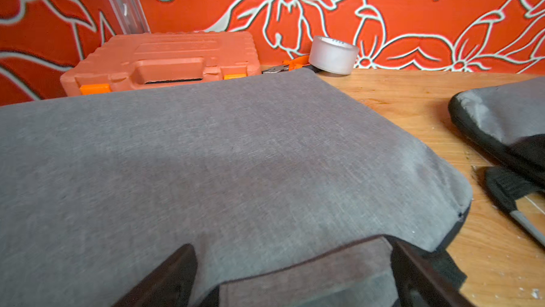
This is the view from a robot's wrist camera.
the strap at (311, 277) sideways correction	right: 0.4 in
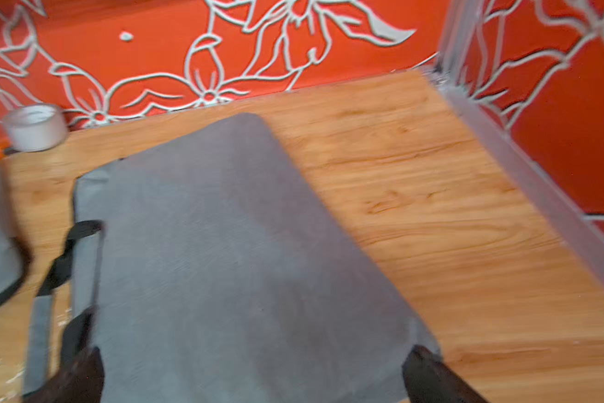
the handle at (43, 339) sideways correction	left: 9.5 in
